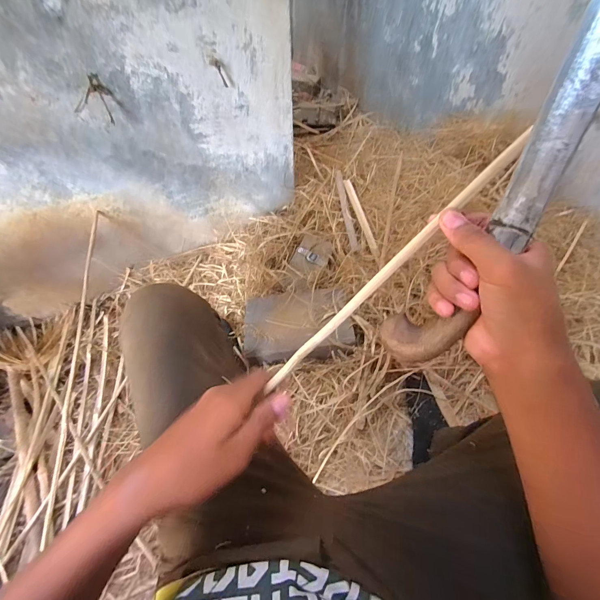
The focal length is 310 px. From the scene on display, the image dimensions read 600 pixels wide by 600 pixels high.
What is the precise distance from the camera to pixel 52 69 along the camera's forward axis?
0.547 m

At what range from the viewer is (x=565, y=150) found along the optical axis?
8.50 inches

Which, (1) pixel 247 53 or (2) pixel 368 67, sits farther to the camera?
(2) pixel 368 67

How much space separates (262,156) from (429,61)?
2.538 ft

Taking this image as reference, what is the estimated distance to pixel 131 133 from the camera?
682 millimetres

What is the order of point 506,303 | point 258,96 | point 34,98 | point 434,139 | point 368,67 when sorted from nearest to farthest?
point 506,303 → point 34,98 → point 258,96 → point 434,139 → point 368,67

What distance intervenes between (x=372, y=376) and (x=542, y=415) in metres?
0.537

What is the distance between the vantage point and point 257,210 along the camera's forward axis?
1.009 metres

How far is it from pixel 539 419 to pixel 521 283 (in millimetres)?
100

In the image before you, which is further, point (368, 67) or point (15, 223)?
point (368, 67)

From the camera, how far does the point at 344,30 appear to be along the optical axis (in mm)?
1446

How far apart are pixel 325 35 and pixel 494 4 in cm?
93.8

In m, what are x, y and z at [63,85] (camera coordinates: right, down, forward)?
(-0.439, -0.398, 0.569)

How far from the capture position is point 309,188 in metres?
1.043

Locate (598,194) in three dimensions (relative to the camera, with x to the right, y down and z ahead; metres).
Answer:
(0.805, -0.284, 0.827)

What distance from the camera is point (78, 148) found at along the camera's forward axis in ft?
2.149

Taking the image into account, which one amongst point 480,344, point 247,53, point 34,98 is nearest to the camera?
point 480,344

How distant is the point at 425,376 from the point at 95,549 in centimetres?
71.0

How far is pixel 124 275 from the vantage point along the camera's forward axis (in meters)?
0.949

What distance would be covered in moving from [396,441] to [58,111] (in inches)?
39.49

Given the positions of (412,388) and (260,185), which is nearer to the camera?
(412,388)

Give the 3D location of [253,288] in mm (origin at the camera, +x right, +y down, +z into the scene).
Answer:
(-135, -33, 885)

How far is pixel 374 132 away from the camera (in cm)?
141.1
